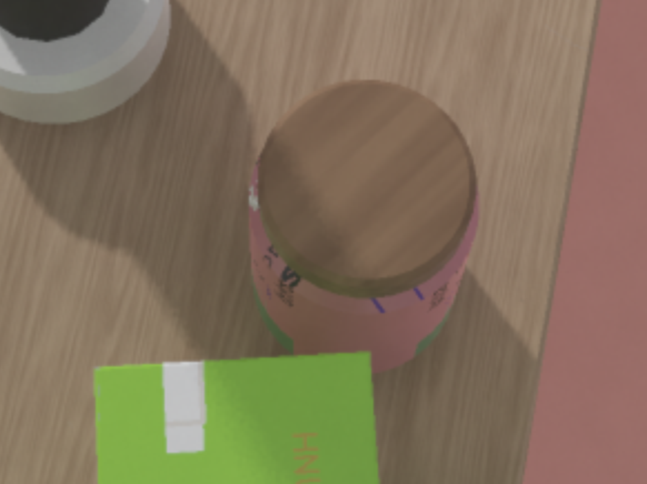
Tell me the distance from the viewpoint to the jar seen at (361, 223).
21.2 inches.

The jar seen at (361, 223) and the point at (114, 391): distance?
4.0 inches.

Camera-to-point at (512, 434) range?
24.7 inches.

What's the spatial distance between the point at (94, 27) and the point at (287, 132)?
4.1 inches.

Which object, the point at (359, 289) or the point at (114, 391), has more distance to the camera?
The point at (359, 289).

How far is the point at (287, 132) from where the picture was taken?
21.4 inches.

